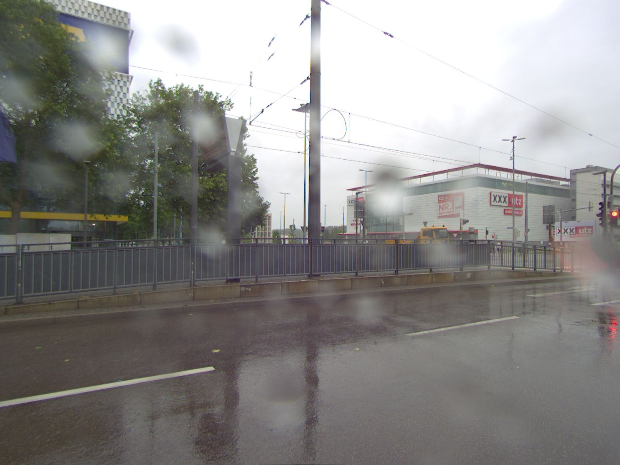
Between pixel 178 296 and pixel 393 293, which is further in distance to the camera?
pixel 393 293

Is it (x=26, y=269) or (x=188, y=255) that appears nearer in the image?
(x=26, y=269)

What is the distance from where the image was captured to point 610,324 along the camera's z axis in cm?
2025

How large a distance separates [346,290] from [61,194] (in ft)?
126

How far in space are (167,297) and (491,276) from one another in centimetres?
1023

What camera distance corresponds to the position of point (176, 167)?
3481 cm

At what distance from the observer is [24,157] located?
31325mm

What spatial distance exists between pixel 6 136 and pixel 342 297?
101 feet

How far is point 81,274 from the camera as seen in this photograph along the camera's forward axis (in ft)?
22.2

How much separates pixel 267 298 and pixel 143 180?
3070 cm

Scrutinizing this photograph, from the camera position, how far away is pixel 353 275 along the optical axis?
9.78 metres

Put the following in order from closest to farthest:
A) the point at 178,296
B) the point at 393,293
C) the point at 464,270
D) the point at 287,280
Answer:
the point at 178,296 < the point at 287,280 < the point at 393,293 < the point at 464,270

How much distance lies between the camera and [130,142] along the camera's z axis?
1451 inches

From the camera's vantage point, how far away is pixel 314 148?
983cm

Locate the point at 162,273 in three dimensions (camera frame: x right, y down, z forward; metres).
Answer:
(-2.90, 0.77, 7.47)

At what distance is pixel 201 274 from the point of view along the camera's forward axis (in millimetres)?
7770

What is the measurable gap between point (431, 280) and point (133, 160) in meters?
32.0

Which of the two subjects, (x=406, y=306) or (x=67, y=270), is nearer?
(x=67, y=270)

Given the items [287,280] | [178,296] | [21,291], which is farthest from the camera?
[287,280]

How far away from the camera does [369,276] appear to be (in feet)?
33.2

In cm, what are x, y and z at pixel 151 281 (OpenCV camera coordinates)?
(-307, 91, 734)

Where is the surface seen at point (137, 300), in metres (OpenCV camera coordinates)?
(-3.24, 1.22, 7.11)

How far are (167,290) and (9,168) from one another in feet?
118
